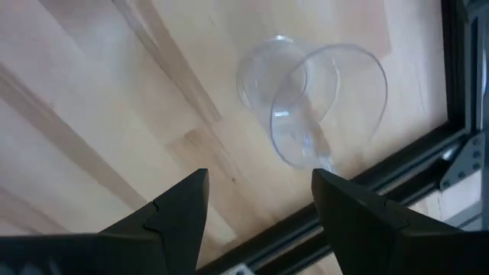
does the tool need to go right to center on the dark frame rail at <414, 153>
Yep.

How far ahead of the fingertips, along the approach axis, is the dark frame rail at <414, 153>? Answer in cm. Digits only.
16

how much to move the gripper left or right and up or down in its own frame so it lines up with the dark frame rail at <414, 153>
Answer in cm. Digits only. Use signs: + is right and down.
[18, 6]

